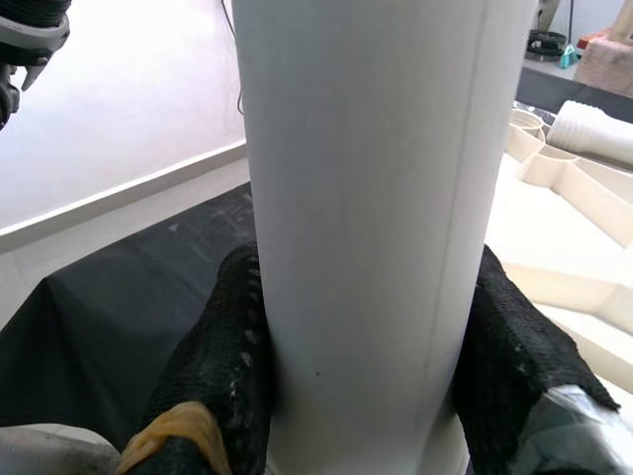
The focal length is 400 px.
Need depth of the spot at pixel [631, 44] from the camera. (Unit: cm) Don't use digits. Eighty-five centimetres
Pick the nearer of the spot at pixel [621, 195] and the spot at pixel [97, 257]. The spot at pixel [97, 257]
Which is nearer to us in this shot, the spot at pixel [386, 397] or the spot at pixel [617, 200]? The spot at pixel [386, 397]
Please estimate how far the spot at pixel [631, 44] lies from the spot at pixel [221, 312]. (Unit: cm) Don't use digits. One hundred twelve centimetres
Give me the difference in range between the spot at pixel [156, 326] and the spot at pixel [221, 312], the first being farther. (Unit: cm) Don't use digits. Nineteen centimetres
